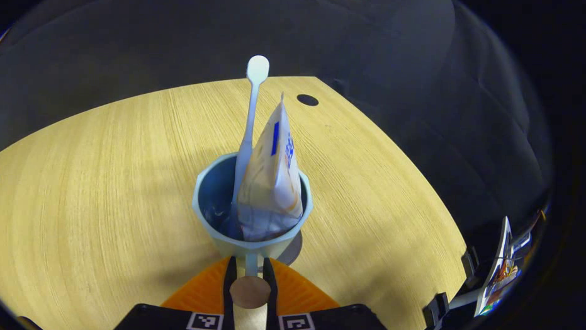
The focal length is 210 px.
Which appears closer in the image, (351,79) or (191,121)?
(191,121)

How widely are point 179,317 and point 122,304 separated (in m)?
0.180

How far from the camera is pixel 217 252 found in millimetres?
189

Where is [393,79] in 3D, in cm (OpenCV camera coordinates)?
(37.7, -34.1, 59.4)

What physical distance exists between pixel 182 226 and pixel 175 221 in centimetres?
1.1

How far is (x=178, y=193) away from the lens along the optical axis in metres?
0.219

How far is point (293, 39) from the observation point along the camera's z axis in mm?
362

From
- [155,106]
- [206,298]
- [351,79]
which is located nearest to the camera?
[206,298]

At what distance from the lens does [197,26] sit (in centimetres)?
24.2

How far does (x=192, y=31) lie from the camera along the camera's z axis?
24.5 cm

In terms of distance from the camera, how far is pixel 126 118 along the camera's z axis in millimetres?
270

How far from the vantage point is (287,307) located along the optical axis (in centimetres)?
7.5

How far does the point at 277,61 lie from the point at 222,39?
5.65 inches

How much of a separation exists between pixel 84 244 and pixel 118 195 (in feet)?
0.309

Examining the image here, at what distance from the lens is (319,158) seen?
32.0 cm

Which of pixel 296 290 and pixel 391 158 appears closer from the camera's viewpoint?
pixel 296 290

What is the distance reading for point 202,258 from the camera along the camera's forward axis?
0.590ft

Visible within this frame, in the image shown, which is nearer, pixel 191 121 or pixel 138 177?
pixel 138 177

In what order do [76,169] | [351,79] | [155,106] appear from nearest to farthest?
1. [76,169]
2. [155,106]
3. [351,79]

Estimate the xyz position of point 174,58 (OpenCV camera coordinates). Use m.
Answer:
(-0.200, -0.228, 0.273)

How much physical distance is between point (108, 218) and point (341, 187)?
12.85 inches

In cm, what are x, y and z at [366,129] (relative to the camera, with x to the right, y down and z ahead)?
(16.2, -8.7, 41.6)

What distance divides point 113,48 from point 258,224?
1.248 ft
